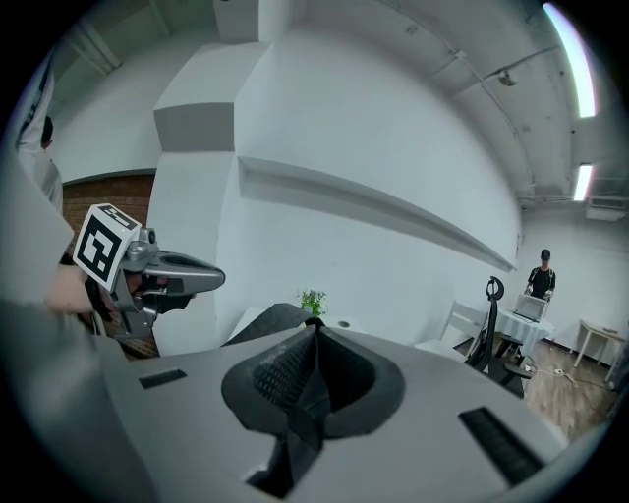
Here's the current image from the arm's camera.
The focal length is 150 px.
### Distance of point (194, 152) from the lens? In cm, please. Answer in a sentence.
The z-distance from the camera to point (194, 152) is 50.2 cm.

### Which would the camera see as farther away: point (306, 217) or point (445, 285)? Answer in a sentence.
Given point (306, 217) and point (445, 285), the farther one from the lens is point (445, 285).

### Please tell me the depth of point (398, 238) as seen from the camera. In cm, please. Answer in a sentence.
Point (398, 238) is at a depth of 94.8 cm.

